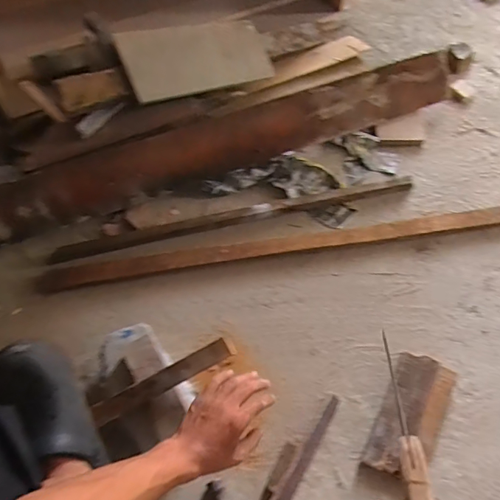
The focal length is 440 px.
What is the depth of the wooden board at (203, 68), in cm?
96.3
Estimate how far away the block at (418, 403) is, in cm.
73.6
